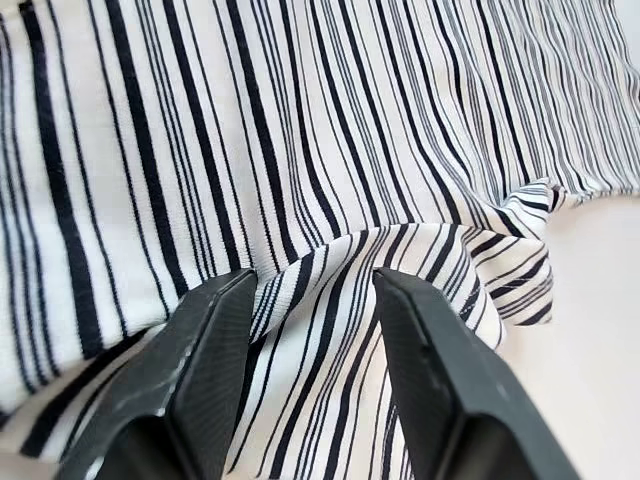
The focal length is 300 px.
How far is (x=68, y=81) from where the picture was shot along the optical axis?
0.257 ft

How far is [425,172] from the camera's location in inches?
5.74

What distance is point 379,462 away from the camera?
0.416 ft

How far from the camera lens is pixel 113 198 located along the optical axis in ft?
0.278

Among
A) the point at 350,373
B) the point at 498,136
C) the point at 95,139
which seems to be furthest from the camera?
the point at 498,136

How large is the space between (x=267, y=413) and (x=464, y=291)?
0.293 feet

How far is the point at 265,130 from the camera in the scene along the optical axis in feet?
0.360

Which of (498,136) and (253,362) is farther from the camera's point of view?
(498,136)

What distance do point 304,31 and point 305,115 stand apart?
1.33 inches

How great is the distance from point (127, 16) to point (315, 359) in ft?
0.391

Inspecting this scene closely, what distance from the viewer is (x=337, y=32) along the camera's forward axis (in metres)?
0.131

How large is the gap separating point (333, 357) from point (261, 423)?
0.032m

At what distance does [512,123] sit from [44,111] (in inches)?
8.55

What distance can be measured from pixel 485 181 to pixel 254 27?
0.132 meters

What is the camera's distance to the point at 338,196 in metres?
0.126

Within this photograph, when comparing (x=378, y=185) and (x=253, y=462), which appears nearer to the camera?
(x=253, y=462)

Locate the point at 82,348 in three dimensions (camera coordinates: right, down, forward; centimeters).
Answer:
(-5.7, 2.2, 7.3)

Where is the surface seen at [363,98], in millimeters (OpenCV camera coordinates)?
(20, -71, 137)

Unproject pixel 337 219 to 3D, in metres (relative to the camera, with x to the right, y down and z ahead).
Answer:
(0.008, -0.015, 0.123)

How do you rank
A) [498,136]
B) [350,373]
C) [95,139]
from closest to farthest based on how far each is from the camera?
[95,139]
[350,373]
[498,136]

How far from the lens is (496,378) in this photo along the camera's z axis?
0.056 m

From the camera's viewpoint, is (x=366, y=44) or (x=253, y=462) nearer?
(x=253, y=462)

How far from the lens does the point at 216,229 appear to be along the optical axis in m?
0.100
